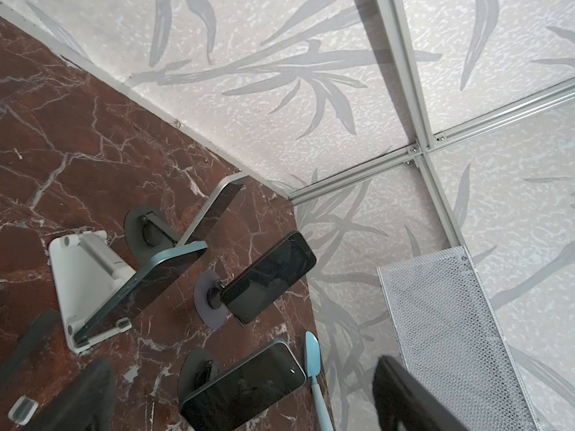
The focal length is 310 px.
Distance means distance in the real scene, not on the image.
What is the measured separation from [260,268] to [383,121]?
482 millimetres

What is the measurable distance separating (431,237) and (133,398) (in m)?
0.721

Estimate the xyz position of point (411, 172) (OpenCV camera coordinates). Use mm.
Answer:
(319, -110, 878)

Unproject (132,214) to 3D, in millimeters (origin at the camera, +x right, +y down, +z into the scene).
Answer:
(-212, -1, 403)

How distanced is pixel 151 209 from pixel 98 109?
151mm

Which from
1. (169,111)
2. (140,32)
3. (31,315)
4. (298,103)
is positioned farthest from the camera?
(298,103)

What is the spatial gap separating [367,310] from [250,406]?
525mm

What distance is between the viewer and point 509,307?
2.425ft

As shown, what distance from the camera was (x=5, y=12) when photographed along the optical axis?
1.055 feet

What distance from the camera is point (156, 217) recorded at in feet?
1.376

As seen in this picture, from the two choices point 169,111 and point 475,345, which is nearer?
point 169,111

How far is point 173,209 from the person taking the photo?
1.581 ft

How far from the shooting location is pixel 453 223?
0.786 metres

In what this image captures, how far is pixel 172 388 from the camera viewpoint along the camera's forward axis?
0.393 meters

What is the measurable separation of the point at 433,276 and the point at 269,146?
450 millimetres

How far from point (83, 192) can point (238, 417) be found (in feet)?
1.047

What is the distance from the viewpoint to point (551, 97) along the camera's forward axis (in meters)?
0.761

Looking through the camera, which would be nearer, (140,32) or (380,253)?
(140,32)

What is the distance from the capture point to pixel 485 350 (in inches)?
27.62

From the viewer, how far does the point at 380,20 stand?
503mm

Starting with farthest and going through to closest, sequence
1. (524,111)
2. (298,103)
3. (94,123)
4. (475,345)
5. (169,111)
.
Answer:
(524,111)
(475,345)
(298,103)
(169,111)
(94,123)

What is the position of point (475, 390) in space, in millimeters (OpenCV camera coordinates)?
(359, 317, 695)

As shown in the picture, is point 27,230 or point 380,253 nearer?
point 27,230
